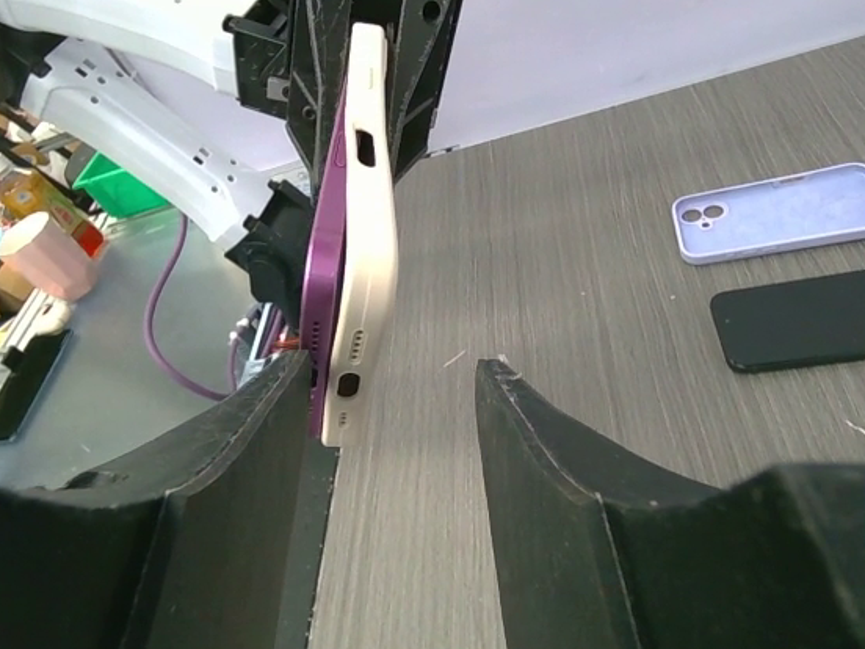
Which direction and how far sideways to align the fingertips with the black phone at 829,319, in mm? right by 301mm
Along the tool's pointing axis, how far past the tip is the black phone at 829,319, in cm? 17.9cm
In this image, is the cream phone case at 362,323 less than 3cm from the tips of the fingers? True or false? true
